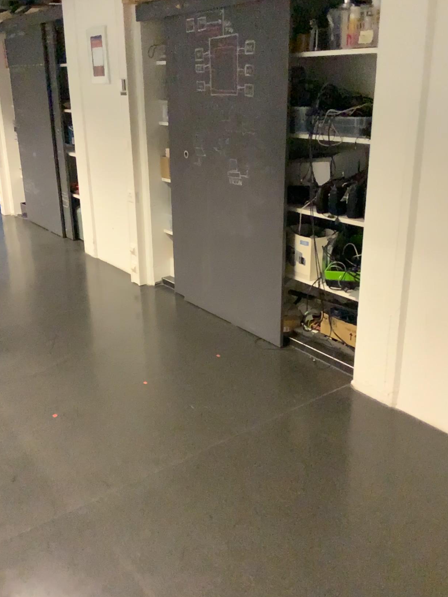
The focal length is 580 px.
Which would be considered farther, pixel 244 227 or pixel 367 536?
pixel 244 227

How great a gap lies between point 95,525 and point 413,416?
1.50 m

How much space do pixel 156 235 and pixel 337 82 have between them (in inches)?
70.4

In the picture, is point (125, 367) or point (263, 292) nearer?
point (125, 367)

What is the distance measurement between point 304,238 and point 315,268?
0.67 feet

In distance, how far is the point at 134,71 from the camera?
13.2 ft

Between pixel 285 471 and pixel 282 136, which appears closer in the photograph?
pixel 285 471

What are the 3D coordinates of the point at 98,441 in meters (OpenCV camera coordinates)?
(-0.55, 0.63, 2.58)

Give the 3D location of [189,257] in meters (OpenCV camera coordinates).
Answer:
(-0.25, -0.29, 4.08)

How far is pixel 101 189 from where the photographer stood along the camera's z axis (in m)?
4.88

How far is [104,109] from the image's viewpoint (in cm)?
453

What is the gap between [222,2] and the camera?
10.4 feet

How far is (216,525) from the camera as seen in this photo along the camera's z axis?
2.09 metres

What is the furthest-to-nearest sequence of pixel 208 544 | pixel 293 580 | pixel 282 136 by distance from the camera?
pixel 282 136 > pixel 208 544 > pixel 293 580

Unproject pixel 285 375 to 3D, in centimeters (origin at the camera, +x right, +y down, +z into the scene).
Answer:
(33, 41, 315)

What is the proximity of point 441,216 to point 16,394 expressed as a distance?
219 centimetres

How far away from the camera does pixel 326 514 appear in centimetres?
214

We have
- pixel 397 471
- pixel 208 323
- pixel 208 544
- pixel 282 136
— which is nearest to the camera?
pixel 208 544

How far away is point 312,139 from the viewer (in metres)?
2.97

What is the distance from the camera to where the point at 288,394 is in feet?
9.72

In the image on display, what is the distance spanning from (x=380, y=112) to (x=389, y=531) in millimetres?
1660

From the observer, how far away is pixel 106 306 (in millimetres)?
4106

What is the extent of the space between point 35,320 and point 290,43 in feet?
7.73
